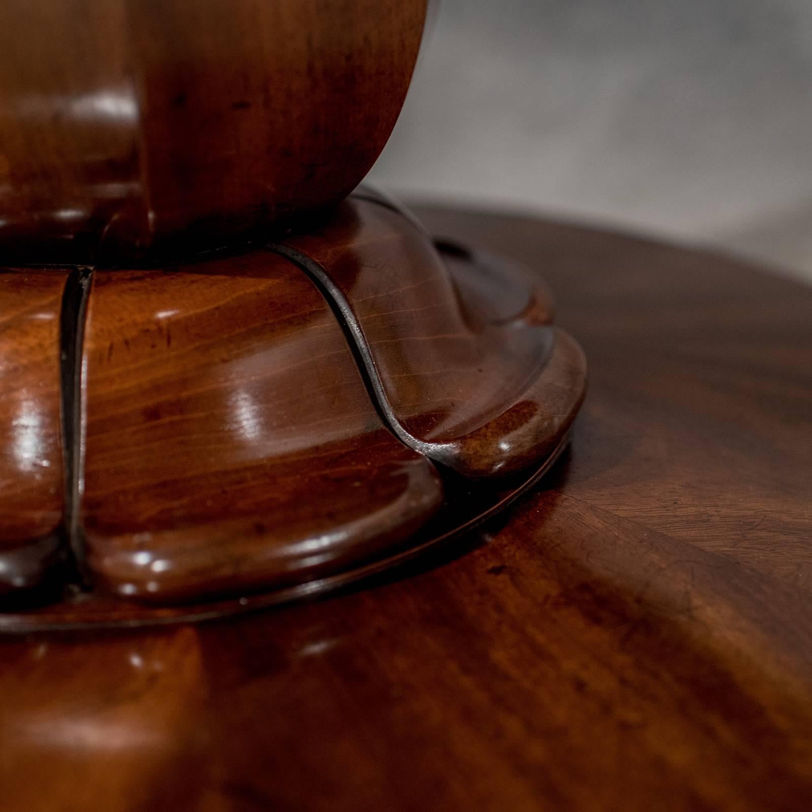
The picture puts the carved petal shape seen at (232, 434) at a depth of 42.6 cm.
The Euclidean distance from the point at (175, 312) to the carved petal shape seen at (232, 434) measures 3.9 cm.
The point at (171, 244) sits 43.0 cm from the camera.
The range from the camera to the point at (8, 458) is 41.5 cm.
Taking depth into account, the point at (541, 549) and the point at (171, 244) are 14.5 cm apart.
The camera sees the point at (541, 549) at a depth of 44.5 cm.
The point at (175, 312) sits 42.1 cm from the camera.
